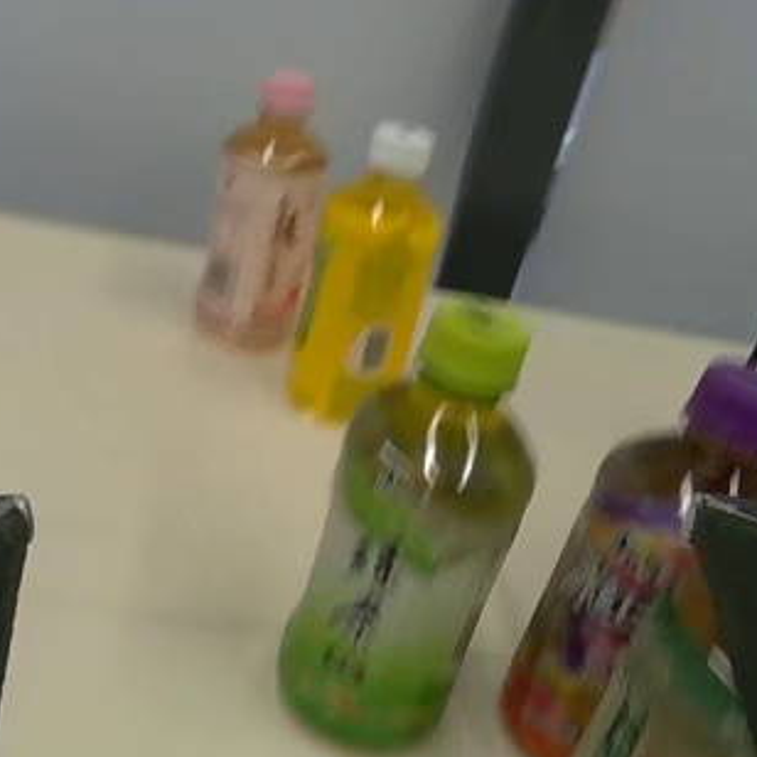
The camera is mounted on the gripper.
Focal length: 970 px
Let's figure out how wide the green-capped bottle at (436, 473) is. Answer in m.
About 0.055 meters across.

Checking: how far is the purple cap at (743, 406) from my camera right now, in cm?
Approximately 27.3 centimeters.

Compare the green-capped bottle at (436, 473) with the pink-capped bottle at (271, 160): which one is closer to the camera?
I'd say the green-capped bottle.

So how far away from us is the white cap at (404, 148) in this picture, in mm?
Depth: 455 millimeters.

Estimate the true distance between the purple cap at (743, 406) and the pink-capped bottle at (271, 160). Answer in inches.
Around 12.3 inches.

